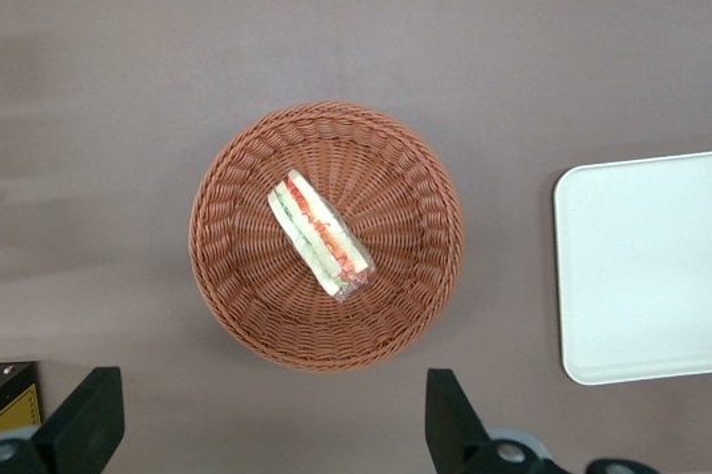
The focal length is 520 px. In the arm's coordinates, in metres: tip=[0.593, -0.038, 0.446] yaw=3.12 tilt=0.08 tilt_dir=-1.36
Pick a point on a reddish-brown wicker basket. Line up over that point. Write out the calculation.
Reddish-brown wicker basket: at (364, 163)
Spot straight below the gripper: (308, 233)
Offset right in the picture ≈ 0.062 m
Offset up in the picture ≈ 0.067 m
Picture right, in the arm's axes = (cos(yaw), sin(yaw)) = (cos(3.12), sin(3.12)) = (-1.000, 0.022)
Picture up, in the arm's axes = (-sin(yaw), cos(yaw)) = (-0.022, -1.000)
Move = offset right × picture right + offset up × picture up = 0.062 × (-1.000, 0.022) + 0.067 × (-0.022, -1.000) = (-0.063, -0.066) m
New position = tip + move = (0.593, -0.038) + (-0.063, -0.066) = (0.530, -0.104) m
Distance to move = √((-0.063)² + (-0.066)²) = 0.091 m
Lined up to begin with (within 0.02 m)? 0.091 ≥ 0.02, so no
